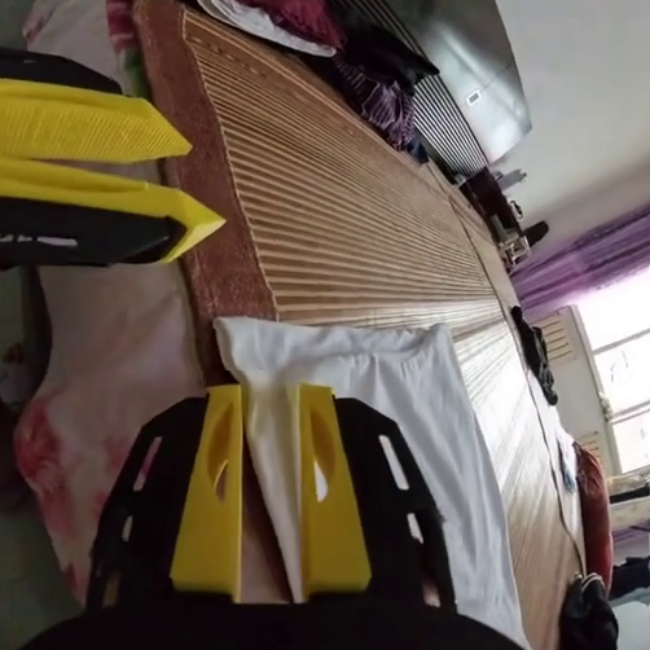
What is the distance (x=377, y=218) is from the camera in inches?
31.73

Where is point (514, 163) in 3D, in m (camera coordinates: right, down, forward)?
(2.101, -1.751, 3.556)

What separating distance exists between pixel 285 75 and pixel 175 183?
0.606 metres

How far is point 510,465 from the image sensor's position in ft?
3.101

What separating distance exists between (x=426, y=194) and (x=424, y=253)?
1.658 feet

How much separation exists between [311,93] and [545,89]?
112.44 inches

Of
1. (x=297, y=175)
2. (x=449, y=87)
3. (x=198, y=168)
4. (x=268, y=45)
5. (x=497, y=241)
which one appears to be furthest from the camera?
(x=497, y=241)

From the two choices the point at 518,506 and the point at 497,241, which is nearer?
the point at 518,506

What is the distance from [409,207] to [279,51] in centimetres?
57.9

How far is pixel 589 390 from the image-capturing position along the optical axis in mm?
5573

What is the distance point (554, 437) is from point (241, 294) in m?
2.307

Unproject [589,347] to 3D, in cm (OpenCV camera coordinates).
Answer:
(467.9, 32.1, 557.5)

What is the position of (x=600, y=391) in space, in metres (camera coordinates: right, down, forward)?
(4.928, 1.076, 5.484)

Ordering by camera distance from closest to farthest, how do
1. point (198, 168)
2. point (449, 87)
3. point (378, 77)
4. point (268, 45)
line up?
point (198, 168) → point (268, 45) → point (378, 77) → point (449, 87)

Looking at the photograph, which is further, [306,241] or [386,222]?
[386,222]

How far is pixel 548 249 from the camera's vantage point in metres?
5.731

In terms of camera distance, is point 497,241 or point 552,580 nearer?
point 552,580

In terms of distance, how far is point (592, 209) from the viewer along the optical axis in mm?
5279

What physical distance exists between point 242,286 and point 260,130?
12.95 inches

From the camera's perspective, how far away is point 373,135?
1.141 metres

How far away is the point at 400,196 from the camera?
1052 millimetres

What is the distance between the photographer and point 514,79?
6.975ft

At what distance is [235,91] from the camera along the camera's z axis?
539 millimetres
